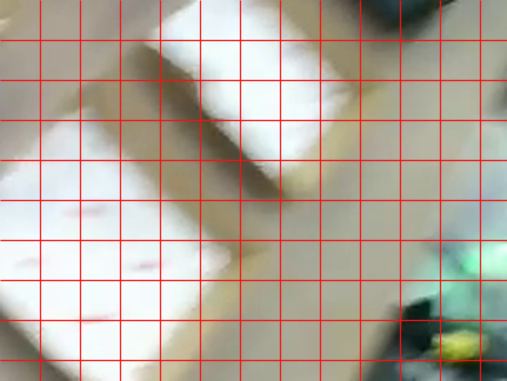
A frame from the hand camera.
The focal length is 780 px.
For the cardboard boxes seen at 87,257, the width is 15 cm.
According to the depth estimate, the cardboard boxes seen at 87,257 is 42 cm from the camera.
